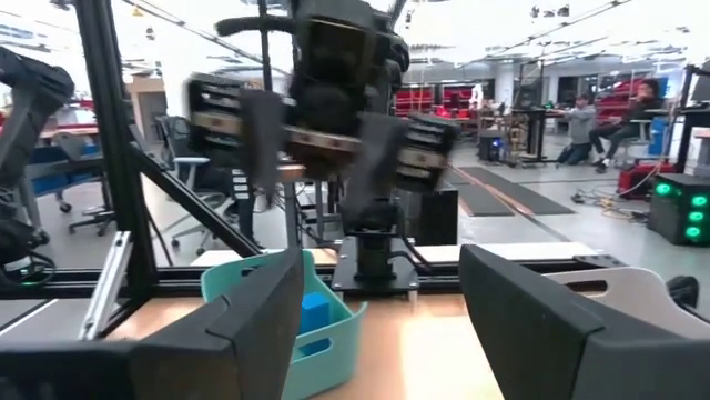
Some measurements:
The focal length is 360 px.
Looking down the gripper's axis, the fingertips are behind the stray blue block at (314, 306) by 22.6 centimetres.
To grasp the stray blue block at (314, 306), the jaws have to slide left.
